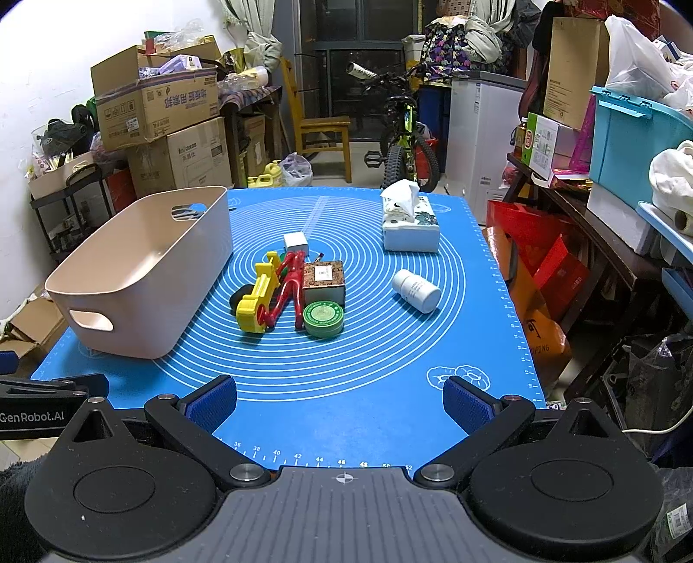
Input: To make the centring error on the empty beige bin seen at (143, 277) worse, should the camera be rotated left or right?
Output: right
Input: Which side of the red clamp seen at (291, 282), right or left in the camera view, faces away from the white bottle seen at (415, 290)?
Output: left
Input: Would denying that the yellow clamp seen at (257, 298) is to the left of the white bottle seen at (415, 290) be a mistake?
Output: yes
